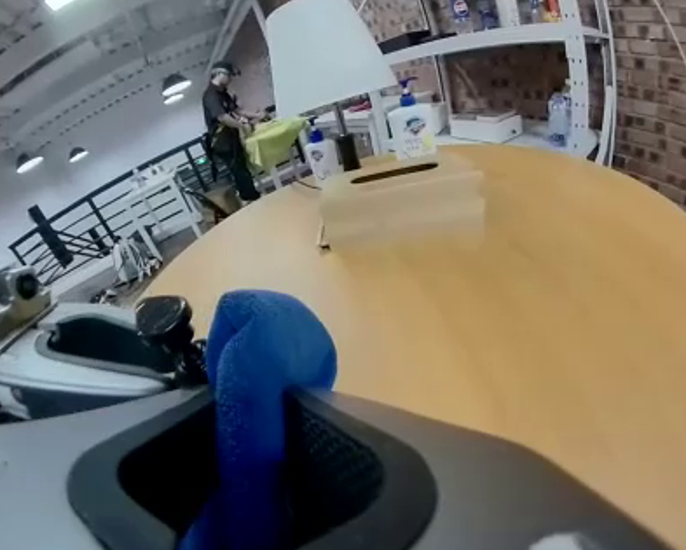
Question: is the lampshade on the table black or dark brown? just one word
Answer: white

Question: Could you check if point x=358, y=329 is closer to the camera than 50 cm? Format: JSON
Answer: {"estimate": true}

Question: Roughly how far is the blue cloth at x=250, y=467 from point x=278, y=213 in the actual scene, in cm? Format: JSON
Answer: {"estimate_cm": 55.0}

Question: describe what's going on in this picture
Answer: a gripper is holding a blue cloth next to a round wooden table with a tissue box, a lamp and some pump bottles on it. behind the table are shelves against a brick wall. further back, someone in dark clothes and a cap is standing by a yellow-green cloth.

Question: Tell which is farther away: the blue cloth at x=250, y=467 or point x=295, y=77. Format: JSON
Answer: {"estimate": "point x=295, y=77"}

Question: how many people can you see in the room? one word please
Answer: one

